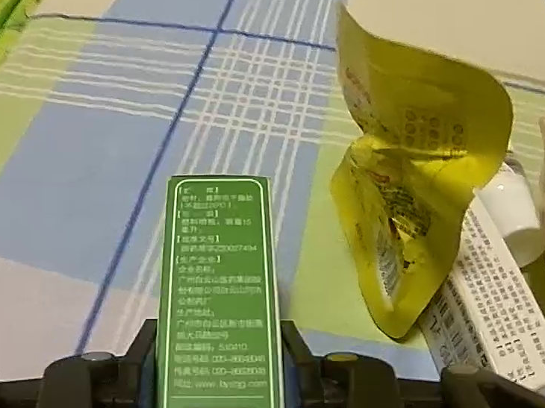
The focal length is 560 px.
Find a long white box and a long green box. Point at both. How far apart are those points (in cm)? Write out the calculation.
Long white box: pixel (499, 318), depth: about 16.3 cm
Long green box: pixel (221, 259), depth: about 14.1 cm
Offset in the image plane: about 9.3 cm
Depth offset = 16.3 - 14.1 = 2.2 cm
Straight-line distance = sqrt(offset in the image plane^2 + depth offset^2) = sqrt(9.3^2 + 2.2^2) = 9.6 cm
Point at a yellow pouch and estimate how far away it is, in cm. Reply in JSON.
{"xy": [416, 170], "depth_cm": 15.3}
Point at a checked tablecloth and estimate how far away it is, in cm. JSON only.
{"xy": [101, 139], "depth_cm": 27.3}
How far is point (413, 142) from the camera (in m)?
0.152
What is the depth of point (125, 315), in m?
0.214
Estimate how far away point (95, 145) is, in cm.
27.1
